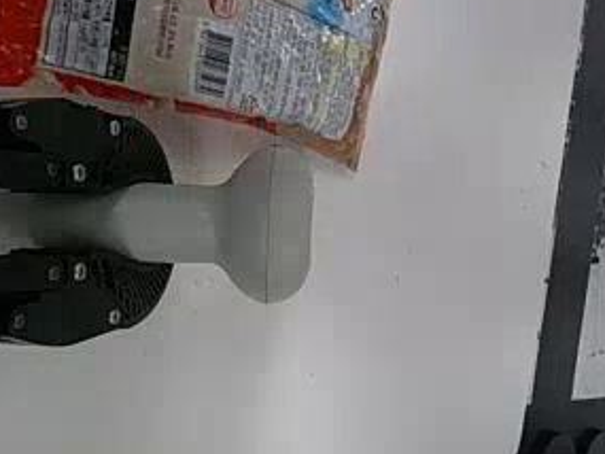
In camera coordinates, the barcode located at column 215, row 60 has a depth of 23.4 cm.
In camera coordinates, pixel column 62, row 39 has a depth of 20.6 cm.
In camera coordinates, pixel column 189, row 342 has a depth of 28.1 cm.
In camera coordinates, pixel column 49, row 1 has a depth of 20.3 cm.
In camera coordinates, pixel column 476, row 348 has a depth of 42.8 cm.
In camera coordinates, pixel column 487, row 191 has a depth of 42.3 cm.
